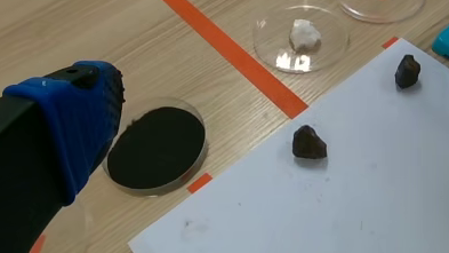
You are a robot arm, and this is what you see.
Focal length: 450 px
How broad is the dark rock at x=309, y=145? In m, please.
0.023 m.

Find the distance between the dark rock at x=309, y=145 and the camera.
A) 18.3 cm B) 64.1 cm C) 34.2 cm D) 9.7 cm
C

